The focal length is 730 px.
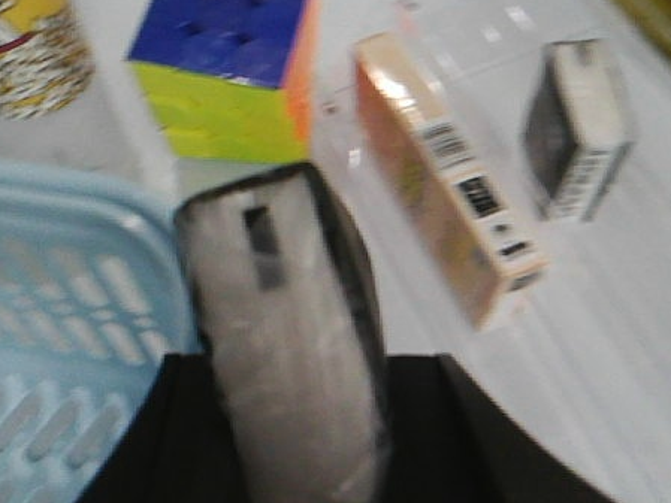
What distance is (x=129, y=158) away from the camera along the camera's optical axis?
467 mm

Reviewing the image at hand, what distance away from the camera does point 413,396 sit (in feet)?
0.354

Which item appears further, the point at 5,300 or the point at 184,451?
the point at 5,300

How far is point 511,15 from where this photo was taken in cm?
51.5

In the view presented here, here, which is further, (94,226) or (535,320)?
(535,320)

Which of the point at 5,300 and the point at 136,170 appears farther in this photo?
the point at 136,170

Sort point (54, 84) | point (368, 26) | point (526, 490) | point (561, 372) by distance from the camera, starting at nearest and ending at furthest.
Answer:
point (526, 490) < point (561, 372) < point (54, 84) < point (368, 26)

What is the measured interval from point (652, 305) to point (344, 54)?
0.247m

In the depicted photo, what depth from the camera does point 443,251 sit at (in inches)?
16.07

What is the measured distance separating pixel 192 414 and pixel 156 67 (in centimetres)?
32.1

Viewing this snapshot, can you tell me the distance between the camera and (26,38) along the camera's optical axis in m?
0.410

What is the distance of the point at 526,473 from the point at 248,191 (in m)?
0.049

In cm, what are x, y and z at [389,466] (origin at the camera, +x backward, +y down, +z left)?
(-9.6, 2.7, -0.7)

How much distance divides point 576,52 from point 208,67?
183 millimetres

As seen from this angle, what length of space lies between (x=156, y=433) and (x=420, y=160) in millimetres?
297

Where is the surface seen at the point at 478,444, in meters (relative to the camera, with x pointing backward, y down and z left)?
(-0.092, 0.023, -0.017)

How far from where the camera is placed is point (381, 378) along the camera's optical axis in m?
0.099

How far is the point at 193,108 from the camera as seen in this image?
414 mm

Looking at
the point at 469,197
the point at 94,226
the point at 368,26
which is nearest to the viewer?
the point at 94,226

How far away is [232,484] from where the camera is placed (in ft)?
0.309

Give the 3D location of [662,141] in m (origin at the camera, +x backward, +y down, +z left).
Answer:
(-0.480, -0.071, -0.207)

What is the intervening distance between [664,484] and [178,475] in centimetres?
37.0

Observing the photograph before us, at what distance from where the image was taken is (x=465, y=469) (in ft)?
0.309
